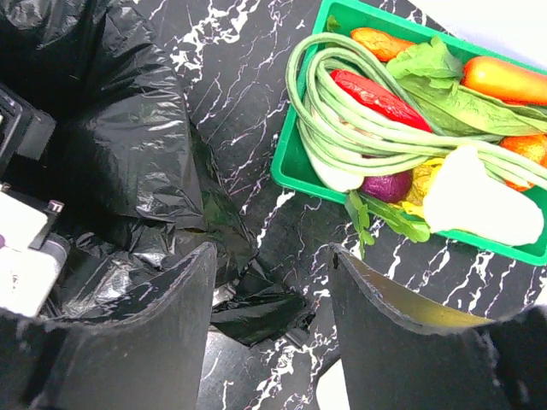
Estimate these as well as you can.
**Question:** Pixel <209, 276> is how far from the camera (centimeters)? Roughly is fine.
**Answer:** Roughly 13 cm.

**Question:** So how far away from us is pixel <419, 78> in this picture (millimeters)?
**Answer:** Its depth is about 422 mm.

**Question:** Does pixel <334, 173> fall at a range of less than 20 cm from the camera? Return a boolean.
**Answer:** false

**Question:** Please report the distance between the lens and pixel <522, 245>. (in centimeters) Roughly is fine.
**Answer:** Roughly 43 cm from the viewpoint.

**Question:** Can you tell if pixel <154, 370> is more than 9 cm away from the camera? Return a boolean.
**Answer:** false

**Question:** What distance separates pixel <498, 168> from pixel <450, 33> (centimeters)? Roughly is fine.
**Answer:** Close to 22 cm.

